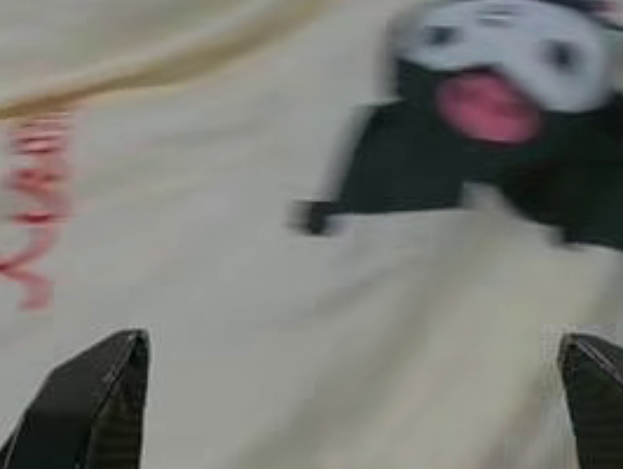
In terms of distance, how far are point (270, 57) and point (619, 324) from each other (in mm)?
199

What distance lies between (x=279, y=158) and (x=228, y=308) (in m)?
0.080

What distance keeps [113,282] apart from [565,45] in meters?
0.247

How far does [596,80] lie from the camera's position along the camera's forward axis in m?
0.462

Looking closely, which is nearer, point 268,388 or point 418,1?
point 268,388

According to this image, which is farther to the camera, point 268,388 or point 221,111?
point 221,111

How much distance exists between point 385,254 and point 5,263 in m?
0.151

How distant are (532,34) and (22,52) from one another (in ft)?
0.803

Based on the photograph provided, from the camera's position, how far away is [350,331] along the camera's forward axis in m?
0.364

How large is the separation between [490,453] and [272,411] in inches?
3.07

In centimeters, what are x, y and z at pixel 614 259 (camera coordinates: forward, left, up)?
(40.0, -12.4, -1.1)

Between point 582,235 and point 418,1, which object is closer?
point 582,235

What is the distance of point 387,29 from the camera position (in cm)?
47.0

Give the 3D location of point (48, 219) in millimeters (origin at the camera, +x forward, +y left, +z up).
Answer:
(395, 108, 5)

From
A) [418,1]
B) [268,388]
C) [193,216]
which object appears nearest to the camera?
[268,388]

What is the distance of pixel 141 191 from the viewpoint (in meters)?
0.404

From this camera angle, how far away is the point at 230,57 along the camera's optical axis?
46.2 cm

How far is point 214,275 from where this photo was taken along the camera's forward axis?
0.374 metres

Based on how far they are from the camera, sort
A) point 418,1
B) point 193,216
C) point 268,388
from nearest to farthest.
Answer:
point 268,388, point 193,216, point 418,1

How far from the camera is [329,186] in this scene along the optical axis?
0.403 metres

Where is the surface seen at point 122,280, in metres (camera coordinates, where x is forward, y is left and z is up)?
(0.375, 0.073, -0.019)

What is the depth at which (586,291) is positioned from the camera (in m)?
0.388

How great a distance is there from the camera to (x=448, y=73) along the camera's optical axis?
1.481 feet
